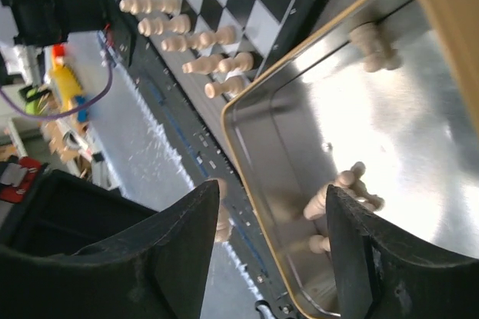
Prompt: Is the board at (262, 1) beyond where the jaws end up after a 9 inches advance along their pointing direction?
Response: no

